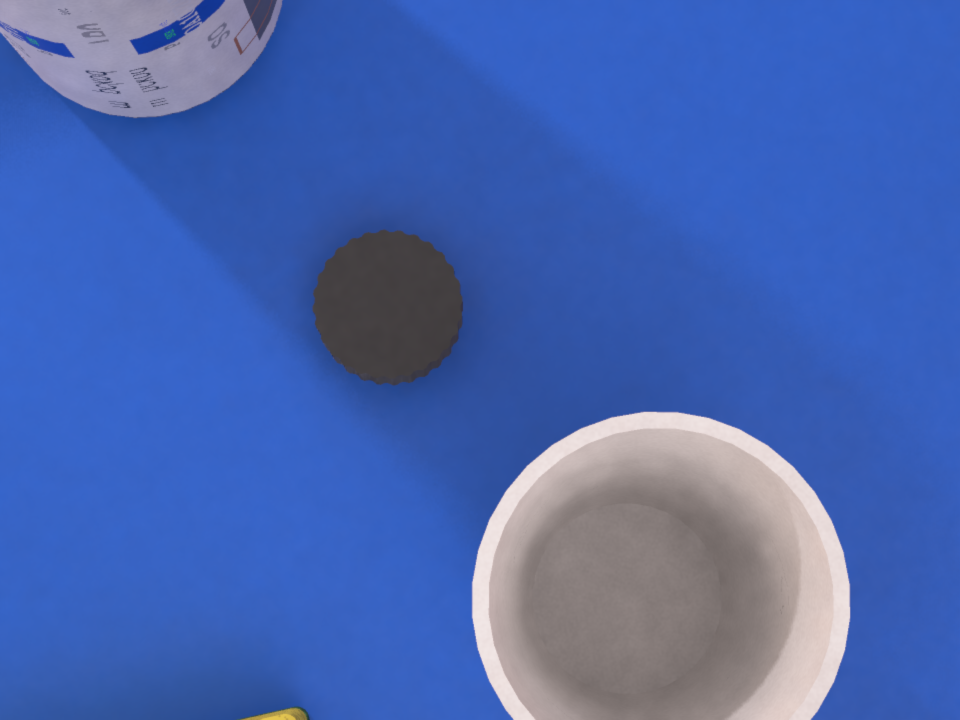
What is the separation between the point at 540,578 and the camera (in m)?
0.47

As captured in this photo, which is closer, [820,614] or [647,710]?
[820,614]

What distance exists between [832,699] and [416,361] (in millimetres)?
121

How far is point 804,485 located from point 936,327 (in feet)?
0.36

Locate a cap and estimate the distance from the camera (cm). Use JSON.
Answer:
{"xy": [388, 307], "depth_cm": 46.5}

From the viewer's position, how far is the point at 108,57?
427mm

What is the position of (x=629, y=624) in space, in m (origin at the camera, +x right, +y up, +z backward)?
(0.034, -0.059, -0.469)

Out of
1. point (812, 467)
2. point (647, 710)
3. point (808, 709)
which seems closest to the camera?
point (808, 709)

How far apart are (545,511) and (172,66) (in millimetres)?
123

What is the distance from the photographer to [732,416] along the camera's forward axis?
0.48 m

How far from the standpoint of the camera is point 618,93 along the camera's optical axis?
19.15 inches

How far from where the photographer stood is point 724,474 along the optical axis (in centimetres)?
41.0

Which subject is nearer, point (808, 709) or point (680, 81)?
point (808, 709)

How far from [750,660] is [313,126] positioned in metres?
0.16

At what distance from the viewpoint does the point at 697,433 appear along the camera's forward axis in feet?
1.27

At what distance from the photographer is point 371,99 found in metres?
0.49

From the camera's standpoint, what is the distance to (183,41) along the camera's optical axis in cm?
43.2

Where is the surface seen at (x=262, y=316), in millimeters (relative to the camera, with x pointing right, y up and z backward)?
(-50, 10, -481)
